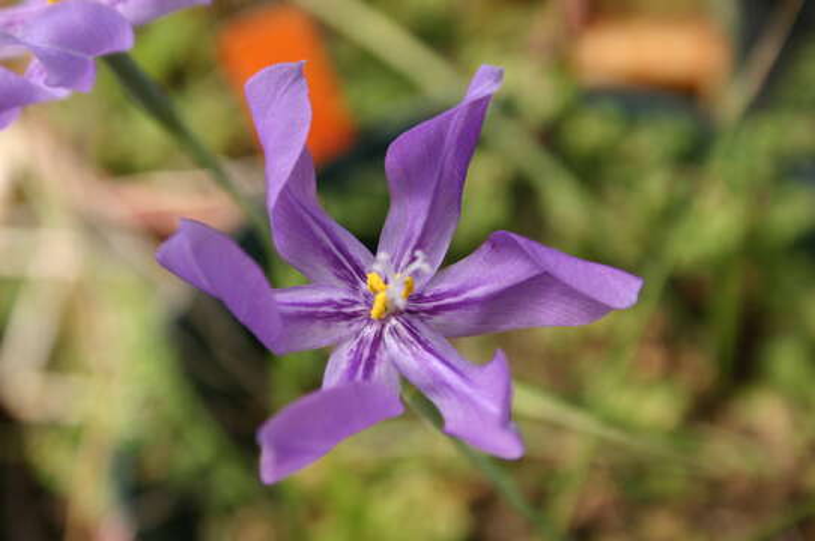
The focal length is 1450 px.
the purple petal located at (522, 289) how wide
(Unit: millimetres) It's about 8 millimetres across.
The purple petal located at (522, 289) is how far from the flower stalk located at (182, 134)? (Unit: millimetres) Just about 37 millimetres.
